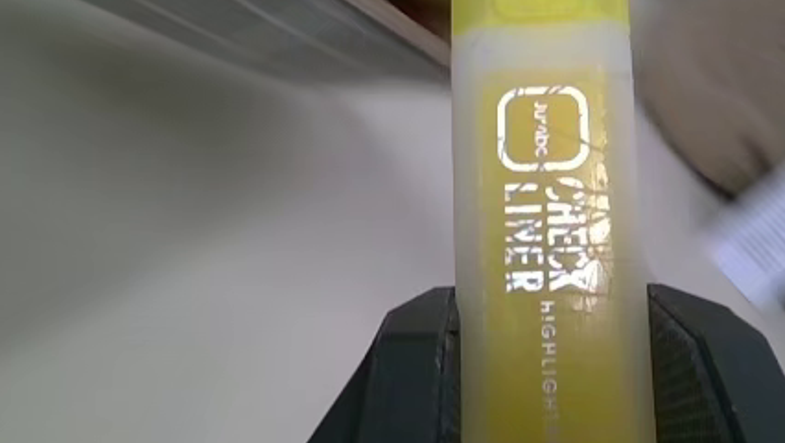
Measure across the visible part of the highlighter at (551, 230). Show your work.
Real size ≈ 2.3 cm
Edges: (456, 233), (637, 228)
Apparent size = √((637 - 456)² + (233 - 228)²) = 181 px
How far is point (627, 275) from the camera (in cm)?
9.0
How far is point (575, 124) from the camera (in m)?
0.09
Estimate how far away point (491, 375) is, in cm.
8.8
